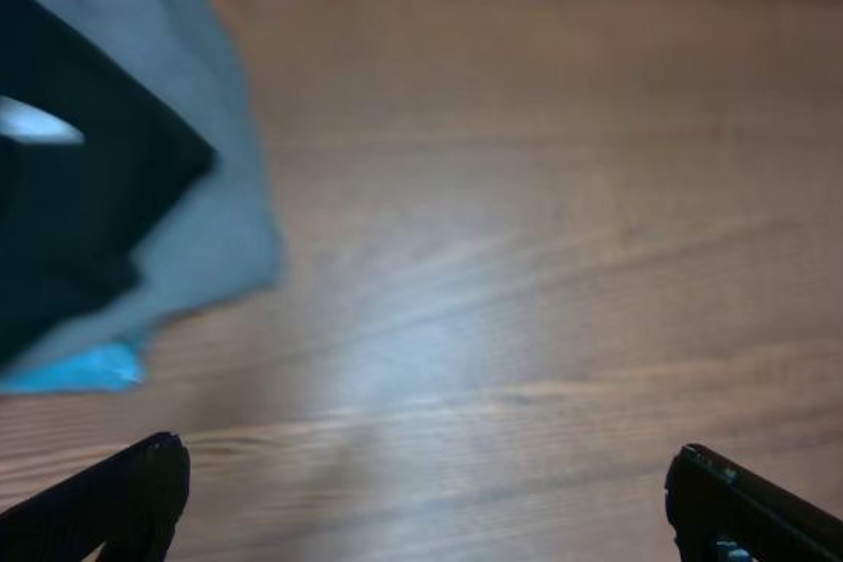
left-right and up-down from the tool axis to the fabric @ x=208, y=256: Left: 14 cm, down: 6 cm.
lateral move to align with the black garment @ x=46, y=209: Left: 20 cm.
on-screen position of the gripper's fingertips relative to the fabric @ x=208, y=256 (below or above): Below.
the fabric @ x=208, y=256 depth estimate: 32 cm.
